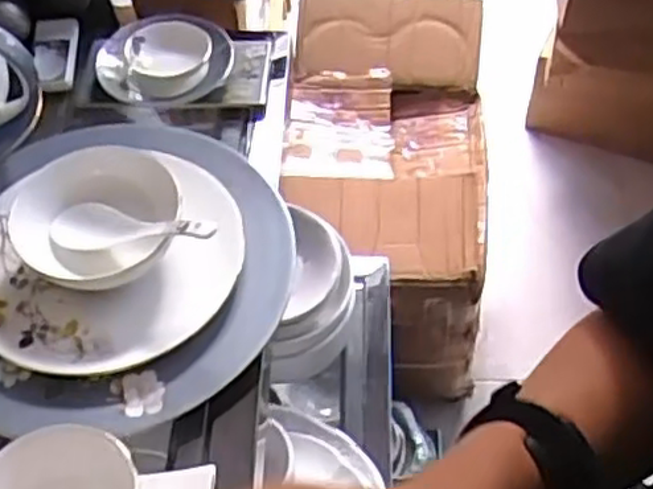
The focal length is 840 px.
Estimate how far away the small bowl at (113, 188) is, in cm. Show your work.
Opposite edges: (7, 217), (179, 217)
Physical size: about 11.5 cm
Size in pixels = 179 - 7 = 172 px
Depth = focal length * physical size / size in pixels = 840 * 11.5 / 172 = 56.2 cm
